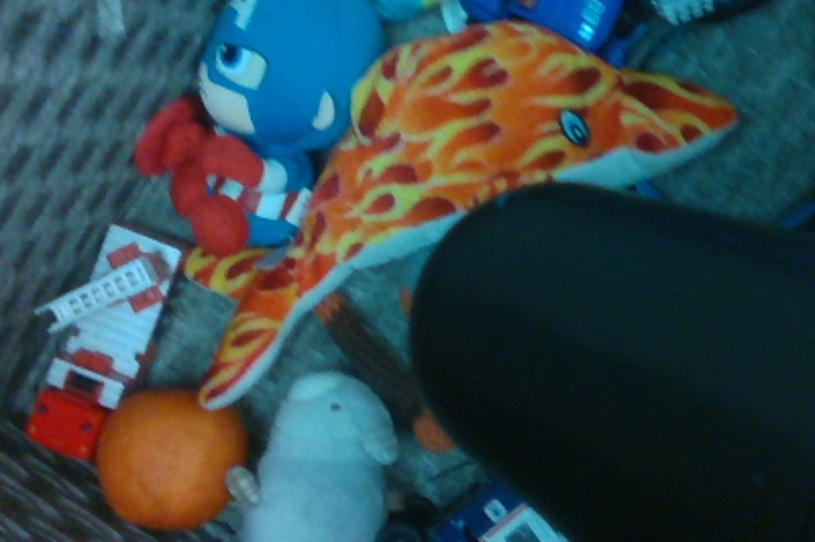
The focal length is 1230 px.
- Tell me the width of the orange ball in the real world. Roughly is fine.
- 7cm
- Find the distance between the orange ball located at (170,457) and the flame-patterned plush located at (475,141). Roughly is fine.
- 23cm
